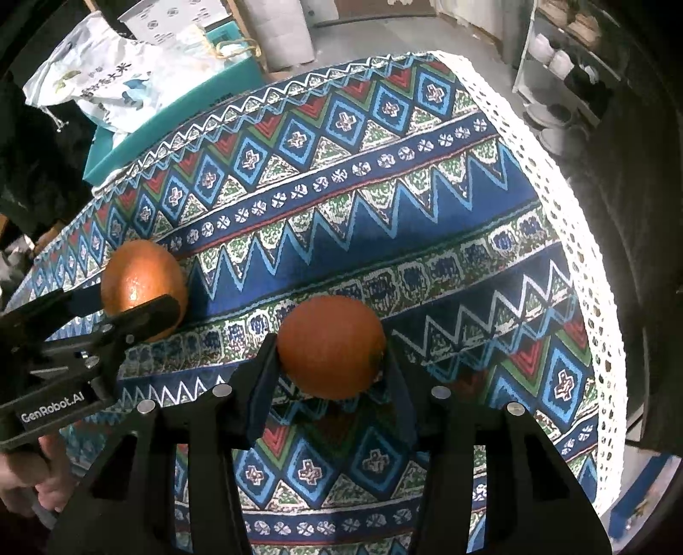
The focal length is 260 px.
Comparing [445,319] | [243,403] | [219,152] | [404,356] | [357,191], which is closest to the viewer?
[243,403]

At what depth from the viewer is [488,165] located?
0.124 metres

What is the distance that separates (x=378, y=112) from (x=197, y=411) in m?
0.193

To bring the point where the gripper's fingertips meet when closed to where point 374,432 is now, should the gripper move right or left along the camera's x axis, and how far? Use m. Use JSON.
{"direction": "right", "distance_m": 0.021}

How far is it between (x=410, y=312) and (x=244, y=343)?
0.095 meters

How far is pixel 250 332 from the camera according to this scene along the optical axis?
0.481 ft

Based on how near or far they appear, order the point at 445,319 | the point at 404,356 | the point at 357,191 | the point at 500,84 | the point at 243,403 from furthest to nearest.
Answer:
1. the point at 500,84
2. the point at 357,191
3. the point at 445,319
4. the point at 404,356
5. the point at 243,403

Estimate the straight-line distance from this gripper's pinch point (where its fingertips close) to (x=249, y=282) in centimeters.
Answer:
6.6

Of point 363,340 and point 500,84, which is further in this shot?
point 500,84

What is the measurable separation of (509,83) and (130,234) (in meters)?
1.174

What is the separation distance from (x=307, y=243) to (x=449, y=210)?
0.273 feet

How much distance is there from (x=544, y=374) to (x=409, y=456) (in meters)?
0.081

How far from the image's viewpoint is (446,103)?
0.462 feet

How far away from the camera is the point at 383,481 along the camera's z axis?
105mm

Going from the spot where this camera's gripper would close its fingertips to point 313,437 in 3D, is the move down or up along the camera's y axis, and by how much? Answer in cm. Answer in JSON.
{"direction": "down", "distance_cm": 5.0}

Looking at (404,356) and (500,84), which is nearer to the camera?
(404,356)

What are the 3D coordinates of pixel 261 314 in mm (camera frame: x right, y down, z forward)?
(-40, 22, 148)

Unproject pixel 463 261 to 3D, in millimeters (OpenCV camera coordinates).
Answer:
(68, -7, 122)

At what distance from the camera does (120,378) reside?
0.513 feet

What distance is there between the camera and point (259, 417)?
0.253ft

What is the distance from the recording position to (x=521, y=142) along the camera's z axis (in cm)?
11.7

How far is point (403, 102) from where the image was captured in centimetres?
15.2

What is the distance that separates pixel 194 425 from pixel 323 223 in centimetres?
12.4

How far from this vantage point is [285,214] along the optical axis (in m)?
0.160

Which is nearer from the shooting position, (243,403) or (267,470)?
(243,403)

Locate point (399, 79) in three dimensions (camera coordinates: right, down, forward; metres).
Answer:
(0.051, -0.146, 0.151)

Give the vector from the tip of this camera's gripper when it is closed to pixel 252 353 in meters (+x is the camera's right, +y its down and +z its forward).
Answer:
(-0.046, 0.008, 0.014)
